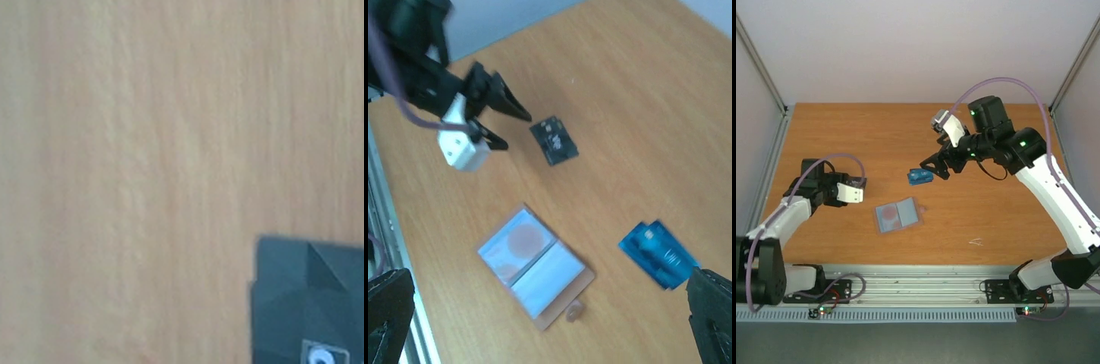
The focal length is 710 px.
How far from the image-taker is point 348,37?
0.180 m

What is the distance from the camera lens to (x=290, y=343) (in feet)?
0.628

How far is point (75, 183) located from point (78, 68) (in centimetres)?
4.1

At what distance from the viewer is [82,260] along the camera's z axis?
0.265 metres

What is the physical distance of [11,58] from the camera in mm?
299

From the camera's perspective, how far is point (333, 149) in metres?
0.182

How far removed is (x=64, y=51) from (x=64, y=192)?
51 millimetres

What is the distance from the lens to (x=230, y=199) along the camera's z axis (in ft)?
0.687

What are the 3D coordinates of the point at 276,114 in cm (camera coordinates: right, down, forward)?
(2.6, -1.8, 19.7)

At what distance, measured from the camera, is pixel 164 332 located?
0.231 meters

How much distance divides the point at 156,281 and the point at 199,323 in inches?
0.93

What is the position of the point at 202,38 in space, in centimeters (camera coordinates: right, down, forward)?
(0.7, -4.2, 21.9)

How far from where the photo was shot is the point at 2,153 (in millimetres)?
305

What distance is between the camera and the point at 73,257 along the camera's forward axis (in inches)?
10.59

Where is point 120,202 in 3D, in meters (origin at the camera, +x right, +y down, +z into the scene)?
(-0.020, 0.007, 0.249)

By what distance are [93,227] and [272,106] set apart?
0.300 ft
